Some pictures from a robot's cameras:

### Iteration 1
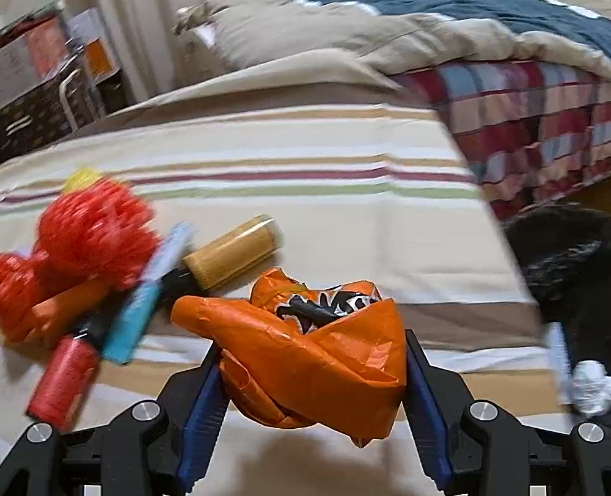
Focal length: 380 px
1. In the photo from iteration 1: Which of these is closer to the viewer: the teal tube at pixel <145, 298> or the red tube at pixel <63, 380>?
The red tube is the nearer one.
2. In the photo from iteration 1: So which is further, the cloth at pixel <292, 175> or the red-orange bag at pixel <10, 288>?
My answer is the cloth.

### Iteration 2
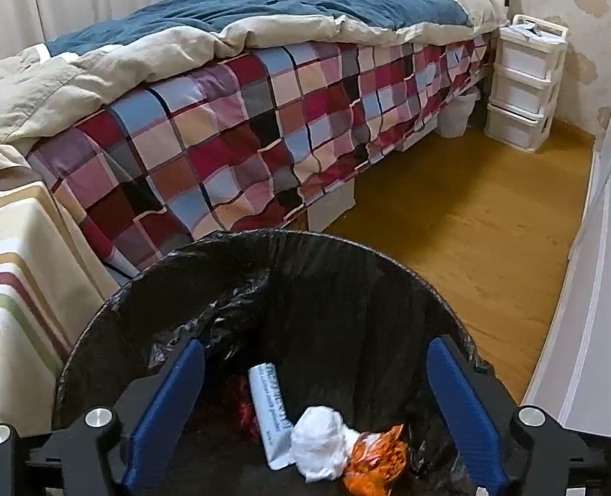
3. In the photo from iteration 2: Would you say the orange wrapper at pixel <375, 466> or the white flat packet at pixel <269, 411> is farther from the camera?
the white flat packet
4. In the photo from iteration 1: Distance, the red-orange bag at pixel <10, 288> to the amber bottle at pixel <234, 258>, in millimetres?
Straight line: 136 mm.
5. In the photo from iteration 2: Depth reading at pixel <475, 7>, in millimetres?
The depth is 1102 mm.
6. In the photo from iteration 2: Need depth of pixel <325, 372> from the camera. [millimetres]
About 305 mm.
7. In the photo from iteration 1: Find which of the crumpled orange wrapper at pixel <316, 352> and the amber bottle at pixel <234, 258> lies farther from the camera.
That's the amber bottle.
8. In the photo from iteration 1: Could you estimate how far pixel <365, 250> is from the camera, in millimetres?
About 214 mm.
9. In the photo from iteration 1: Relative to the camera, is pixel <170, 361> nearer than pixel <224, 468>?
Nope.
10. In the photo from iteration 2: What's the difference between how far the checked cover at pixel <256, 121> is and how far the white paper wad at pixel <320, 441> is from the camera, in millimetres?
359 mm farther.
